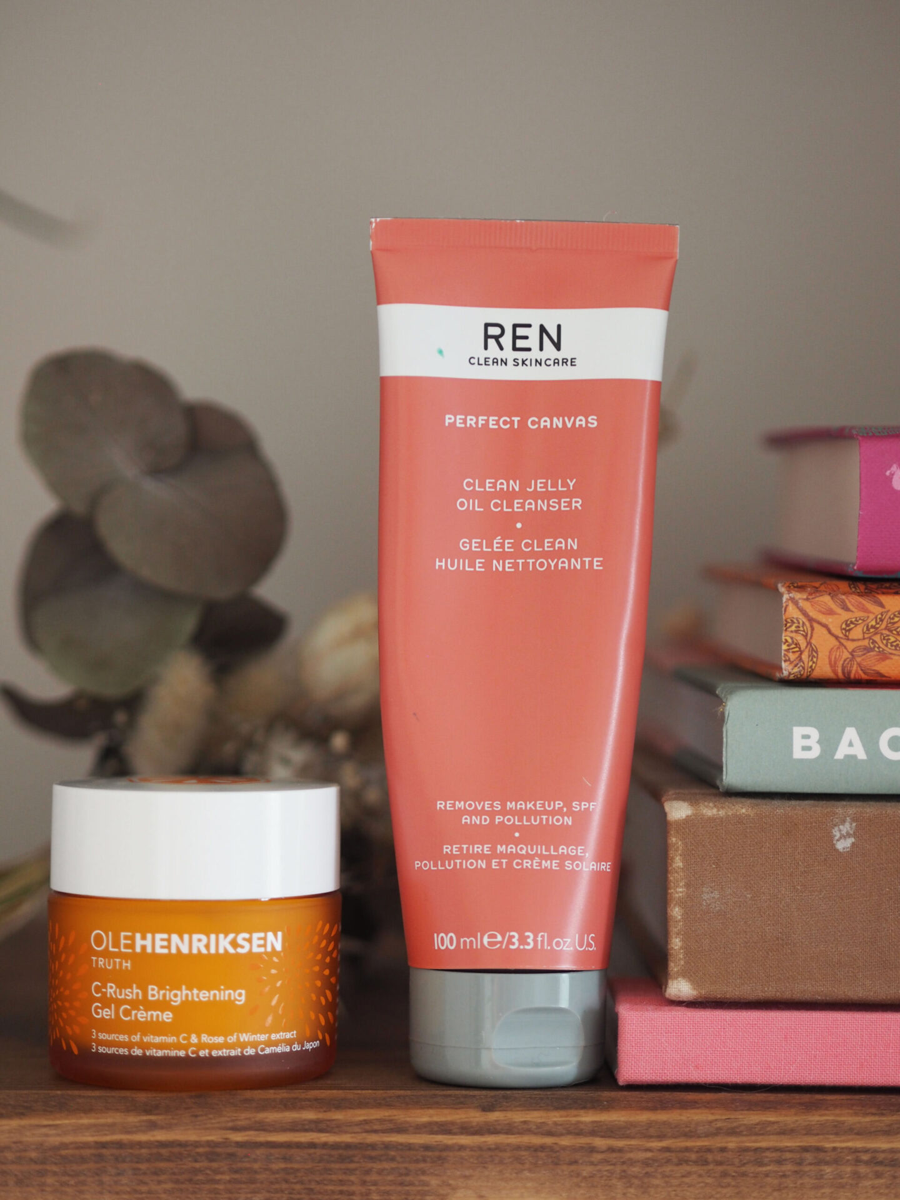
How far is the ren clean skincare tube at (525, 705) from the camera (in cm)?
65.0
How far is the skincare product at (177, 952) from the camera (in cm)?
65.6
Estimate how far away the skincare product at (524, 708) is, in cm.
65.0
